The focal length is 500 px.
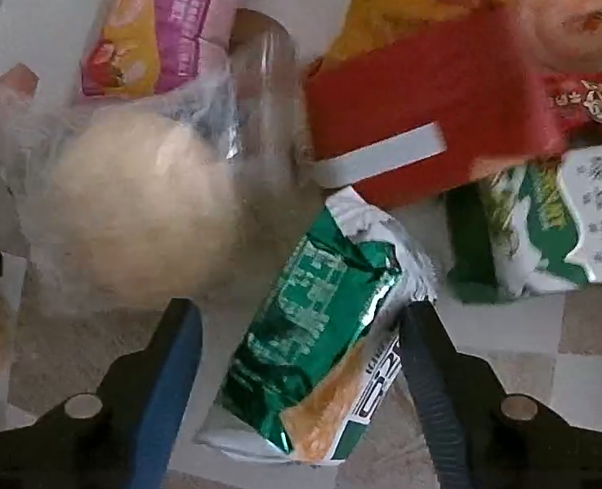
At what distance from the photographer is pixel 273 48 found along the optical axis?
0.587 feet

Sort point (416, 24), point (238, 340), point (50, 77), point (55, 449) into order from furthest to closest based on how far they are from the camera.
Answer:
point (50, 77) > point (238, 340) > point (416, 24) > point (55, 449)

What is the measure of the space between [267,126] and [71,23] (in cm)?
11.1

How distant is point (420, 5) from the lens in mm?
137

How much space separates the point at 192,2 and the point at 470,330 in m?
0.142

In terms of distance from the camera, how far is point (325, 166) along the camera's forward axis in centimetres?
13.6

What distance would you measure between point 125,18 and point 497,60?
0.121 meters

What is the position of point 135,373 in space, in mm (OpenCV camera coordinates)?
(-31, 25, 90)

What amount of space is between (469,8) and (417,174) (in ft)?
0.189

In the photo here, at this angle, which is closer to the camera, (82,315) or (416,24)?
(416,24)

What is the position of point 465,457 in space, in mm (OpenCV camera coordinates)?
(26, 35, 73)

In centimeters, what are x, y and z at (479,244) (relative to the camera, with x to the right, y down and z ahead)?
(5.7, 0.1, 15.6)

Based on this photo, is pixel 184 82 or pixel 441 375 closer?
pixel 441 375

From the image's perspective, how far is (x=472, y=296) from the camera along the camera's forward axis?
0.157 meters

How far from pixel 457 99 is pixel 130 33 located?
0.354 feet

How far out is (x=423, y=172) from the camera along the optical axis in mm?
129

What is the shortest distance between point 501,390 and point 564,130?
102mm

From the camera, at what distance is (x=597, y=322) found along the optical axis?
150 mm

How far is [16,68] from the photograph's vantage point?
197 mm

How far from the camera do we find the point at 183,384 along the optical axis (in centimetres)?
10.1

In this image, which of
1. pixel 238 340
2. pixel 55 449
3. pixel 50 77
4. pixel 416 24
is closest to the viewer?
pixel 55 449

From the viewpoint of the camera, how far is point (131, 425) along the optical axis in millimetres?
77

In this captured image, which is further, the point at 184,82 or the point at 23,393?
the point at 23,393
